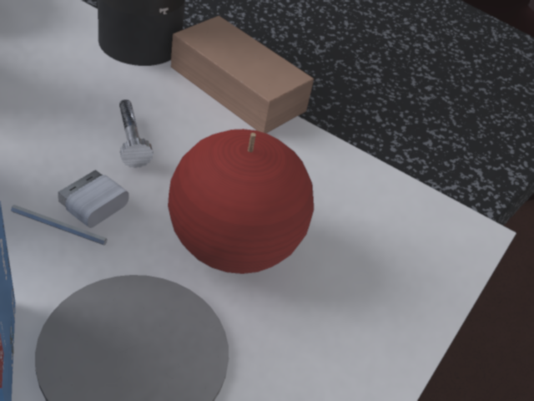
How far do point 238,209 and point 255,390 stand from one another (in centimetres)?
8.6

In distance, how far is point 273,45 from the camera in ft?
1.823

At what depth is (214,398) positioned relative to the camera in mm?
332

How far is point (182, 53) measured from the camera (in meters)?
0.496

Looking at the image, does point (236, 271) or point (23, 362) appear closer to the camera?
point (23, 362)

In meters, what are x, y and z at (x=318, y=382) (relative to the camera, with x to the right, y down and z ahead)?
(0.025, 0.087, 0.350)

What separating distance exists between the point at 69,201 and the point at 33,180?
37mm

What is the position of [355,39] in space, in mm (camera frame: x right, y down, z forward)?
(71, -128, 580)

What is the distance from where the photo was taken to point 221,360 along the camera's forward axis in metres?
0.346

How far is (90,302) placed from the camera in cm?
35.8

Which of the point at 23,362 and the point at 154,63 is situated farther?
the point at 154,63

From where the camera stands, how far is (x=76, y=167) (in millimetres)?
428

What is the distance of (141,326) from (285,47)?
0.924 feet

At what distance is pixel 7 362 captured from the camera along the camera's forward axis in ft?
1.006

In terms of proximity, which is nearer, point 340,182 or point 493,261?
point 493,261

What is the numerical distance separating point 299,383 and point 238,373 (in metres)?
0.030

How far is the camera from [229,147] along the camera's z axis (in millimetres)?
356
